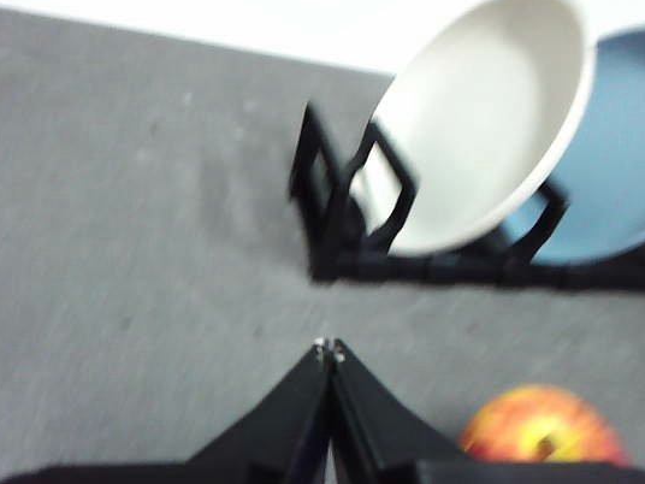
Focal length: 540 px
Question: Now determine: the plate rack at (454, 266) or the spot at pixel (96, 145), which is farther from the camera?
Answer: the spot at pixel (96, 145)

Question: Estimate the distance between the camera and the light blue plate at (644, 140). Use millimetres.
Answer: ~412 mm

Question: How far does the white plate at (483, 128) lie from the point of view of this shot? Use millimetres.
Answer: ~405 mm

